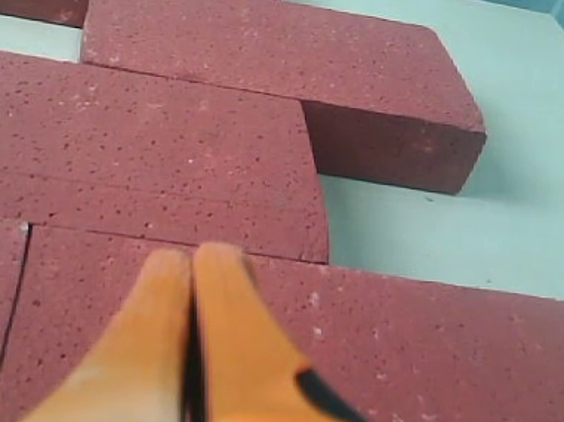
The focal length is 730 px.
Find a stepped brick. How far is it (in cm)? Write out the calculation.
Location: (290, 64)
Endpoints: (83, 45), (483, 120)
Apparent size = sqrt((483 - 83)**2 + (120 - 45)**2) = 407 px
True size ~ 23.0 cm
Distance = focal length * true size / apparent size = 730 * 23.0 / 407 = 41.3 cm
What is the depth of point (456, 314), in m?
0.29
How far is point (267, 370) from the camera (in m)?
0.08
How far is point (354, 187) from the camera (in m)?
0.43
